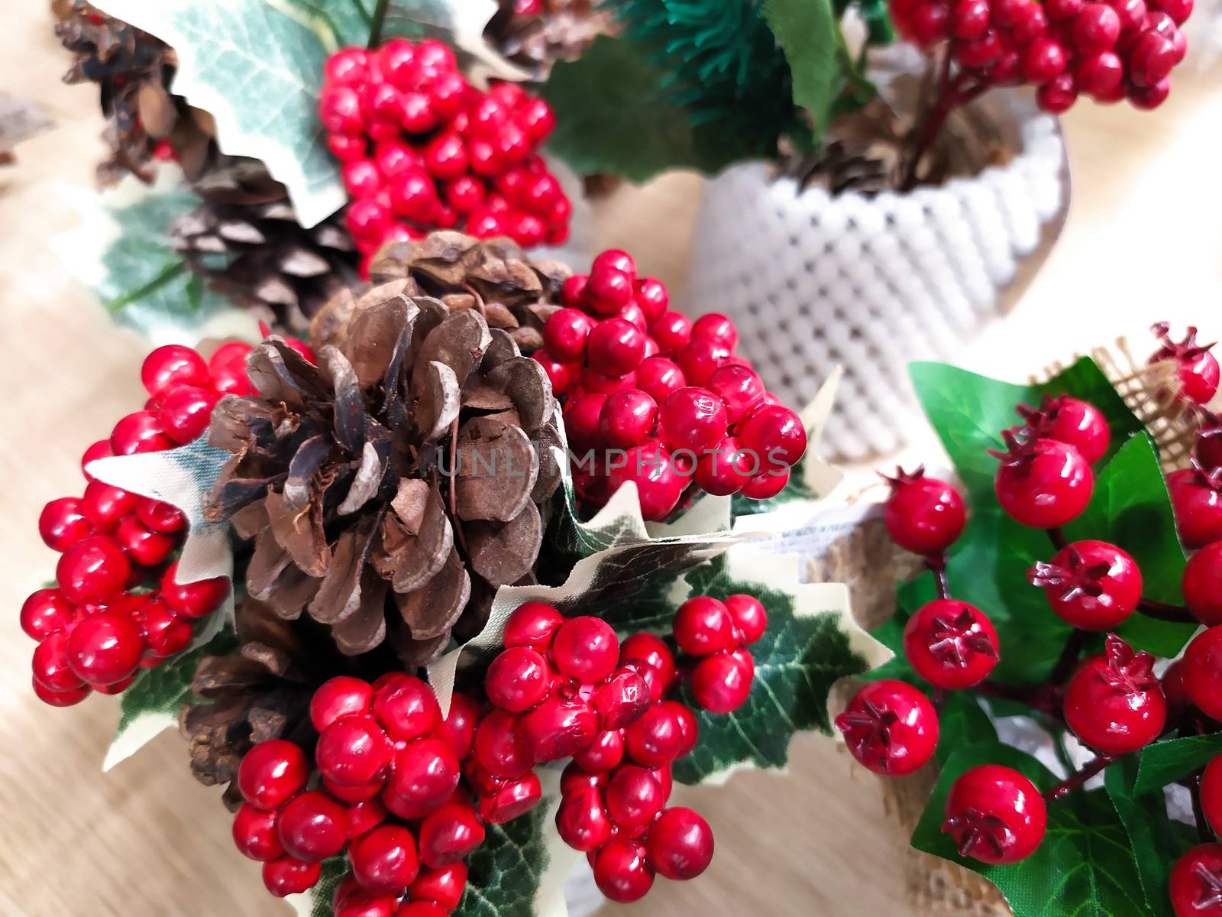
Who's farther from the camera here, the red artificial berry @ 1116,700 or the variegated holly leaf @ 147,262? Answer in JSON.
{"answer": "variegated holly leaf"}
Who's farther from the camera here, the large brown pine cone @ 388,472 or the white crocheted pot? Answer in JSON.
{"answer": "white crocheted pot"}
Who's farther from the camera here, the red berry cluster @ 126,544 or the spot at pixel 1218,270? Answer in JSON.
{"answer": "spot at pixel 1218,270"}
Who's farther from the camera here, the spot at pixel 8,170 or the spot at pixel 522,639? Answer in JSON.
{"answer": "spot at pixel 8,170"}
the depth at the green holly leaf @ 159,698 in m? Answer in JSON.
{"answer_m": 0.150}
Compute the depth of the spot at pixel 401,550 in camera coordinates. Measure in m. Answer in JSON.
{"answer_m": 0.132}
